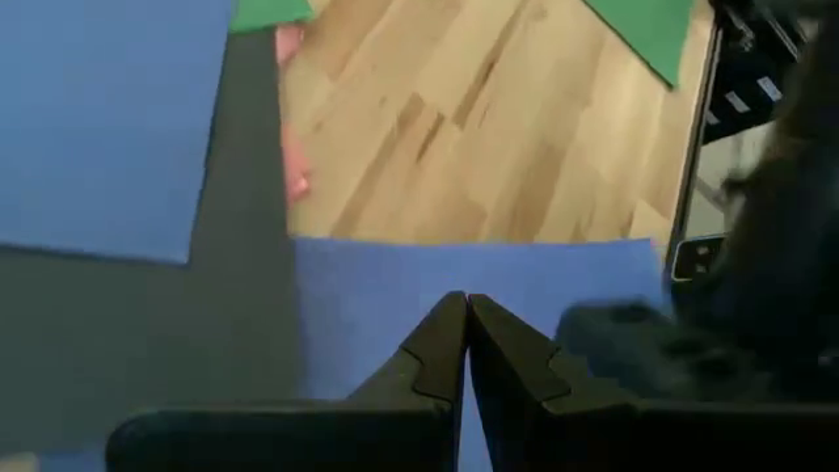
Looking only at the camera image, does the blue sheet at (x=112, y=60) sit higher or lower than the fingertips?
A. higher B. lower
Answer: A. higher
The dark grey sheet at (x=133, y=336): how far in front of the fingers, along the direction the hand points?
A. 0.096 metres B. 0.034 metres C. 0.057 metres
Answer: C. 0.057 metres
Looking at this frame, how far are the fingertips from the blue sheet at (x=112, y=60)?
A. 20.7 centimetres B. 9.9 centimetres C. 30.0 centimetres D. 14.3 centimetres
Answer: A. 20.7 centimetres
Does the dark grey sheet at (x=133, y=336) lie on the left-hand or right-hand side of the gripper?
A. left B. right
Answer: A. left
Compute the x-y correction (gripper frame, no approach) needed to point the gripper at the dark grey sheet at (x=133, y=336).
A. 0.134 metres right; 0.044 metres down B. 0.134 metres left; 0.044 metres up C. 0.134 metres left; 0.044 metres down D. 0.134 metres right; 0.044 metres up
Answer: C. 0.134 metres left; 0.044 metres down
